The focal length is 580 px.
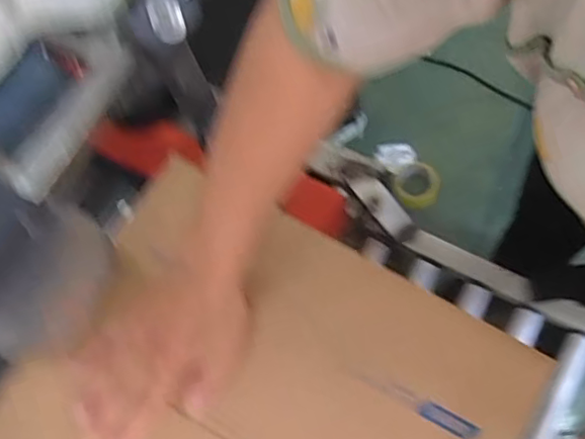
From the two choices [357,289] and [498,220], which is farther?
[498,220]

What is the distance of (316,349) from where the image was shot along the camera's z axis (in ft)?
1.495

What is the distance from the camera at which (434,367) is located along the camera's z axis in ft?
1.415

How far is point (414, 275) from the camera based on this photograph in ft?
2.472

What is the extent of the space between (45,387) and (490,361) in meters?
0.334

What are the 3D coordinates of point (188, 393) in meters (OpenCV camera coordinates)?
(-0.074, 0.132, 0.450)

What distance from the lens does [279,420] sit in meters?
0.443

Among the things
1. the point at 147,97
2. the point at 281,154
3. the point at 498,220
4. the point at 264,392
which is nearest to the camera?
the point at 281,154

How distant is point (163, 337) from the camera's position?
1.492ft

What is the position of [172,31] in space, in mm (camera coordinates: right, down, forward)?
(-83, -137, 469)

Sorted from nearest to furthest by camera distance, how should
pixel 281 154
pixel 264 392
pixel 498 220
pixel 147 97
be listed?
pixel 281 154 → pixel 264 392 → pixel 147 97 → pixel 498 220

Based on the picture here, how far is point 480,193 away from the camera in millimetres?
1331

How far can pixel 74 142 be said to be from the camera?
451 millimetres

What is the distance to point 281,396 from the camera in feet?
1.468

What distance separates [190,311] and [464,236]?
96.0 centimetres

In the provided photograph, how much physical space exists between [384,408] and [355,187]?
0.421 m

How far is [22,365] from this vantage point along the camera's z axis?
475 mm

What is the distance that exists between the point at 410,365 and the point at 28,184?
0.298 m

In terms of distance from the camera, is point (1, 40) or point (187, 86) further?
point (187, 86)

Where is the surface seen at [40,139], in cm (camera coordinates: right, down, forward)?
(-16.9, -5.3, 45.5)

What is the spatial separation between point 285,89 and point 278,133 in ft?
0.094

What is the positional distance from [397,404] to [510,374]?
91 millimetres

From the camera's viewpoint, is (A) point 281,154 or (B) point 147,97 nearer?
(A) point 281,154
